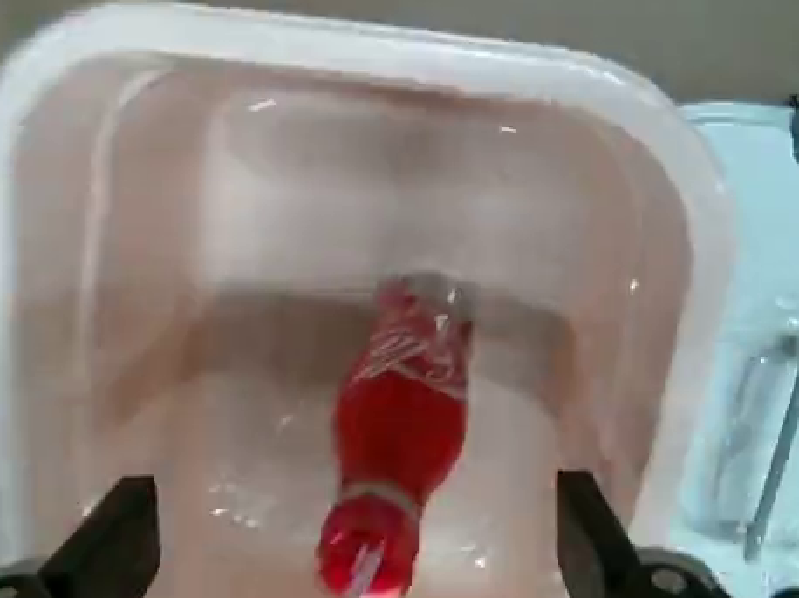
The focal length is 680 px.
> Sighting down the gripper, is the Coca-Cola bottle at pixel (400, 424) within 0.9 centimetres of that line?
No.
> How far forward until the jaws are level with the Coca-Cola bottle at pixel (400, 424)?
Approximately 8.1 centimetres.
